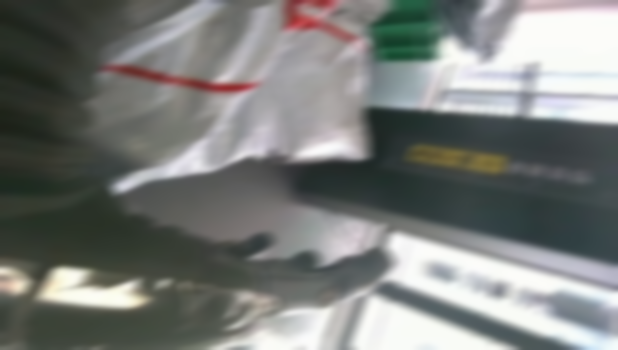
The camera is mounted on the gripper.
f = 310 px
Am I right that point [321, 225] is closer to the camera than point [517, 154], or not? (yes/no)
no
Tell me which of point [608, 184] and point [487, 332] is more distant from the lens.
point [487, 332]
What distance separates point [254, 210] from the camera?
25.7cm
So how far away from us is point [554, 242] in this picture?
18.0cm
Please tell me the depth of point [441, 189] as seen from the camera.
21.6cm
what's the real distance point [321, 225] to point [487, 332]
126.8cm
